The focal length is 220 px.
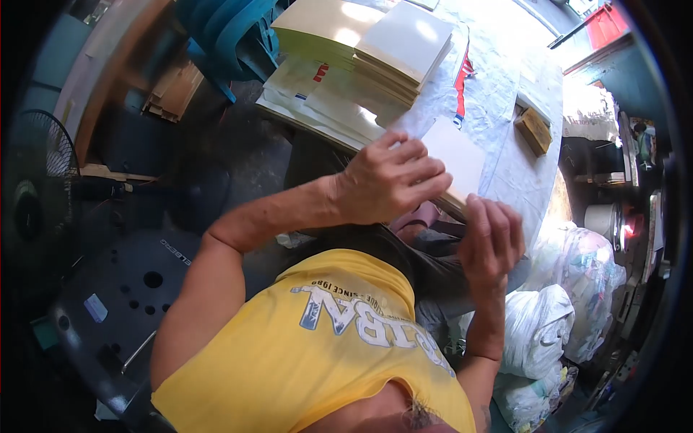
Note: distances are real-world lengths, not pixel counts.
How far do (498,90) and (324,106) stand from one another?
349mm

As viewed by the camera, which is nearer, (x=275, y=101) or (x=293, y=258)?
(x=275, y=101)

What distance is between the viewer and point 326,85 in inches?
12.56

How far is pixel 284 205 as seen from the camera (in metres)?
0.273

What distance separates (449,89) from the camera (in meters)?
0.315

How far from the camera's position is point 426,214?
757 mm

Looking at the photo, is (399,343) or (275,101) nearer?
(399,343)

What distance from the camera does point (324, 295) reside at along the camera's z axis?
0.861 feet

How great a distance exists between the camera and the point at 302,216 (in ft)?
0.874

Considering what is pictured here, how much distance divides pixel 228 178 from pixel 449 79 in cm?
113.7

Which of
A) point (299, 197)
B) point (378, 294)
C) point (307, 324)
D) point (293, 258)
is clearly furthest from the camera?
point (293, 258)

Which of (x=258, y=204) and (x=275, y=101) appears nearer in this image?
(x=258, y=204)

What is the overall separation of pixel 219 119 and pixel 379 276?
4.168 feet

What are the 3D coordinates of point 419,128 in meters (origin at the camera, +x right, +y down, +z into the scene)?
(0.131, -0.131, 0.325)

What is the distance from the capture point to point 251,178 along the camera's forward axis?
44.10 inches

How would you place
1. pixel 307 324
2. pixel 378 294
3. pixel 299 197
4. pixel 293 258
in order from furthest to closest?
pixel 293 258
pixel 378 294
pixel 299 197
pixel 307 324

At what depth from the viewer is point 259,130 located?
112.3cm

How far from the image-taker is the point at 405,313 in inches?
13.59

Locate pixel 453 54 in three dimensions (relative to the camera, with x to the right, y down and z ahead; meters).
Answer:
(0.223, -0.303, 0.310)

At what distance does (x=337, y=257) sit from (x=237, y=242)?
0.643ft

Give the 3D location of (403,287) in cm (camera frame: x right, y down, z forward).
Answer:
(12.8, 15.4, 40.9)

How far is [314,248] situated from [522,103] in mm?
569

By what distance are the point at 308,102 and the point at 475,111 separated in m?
0.295
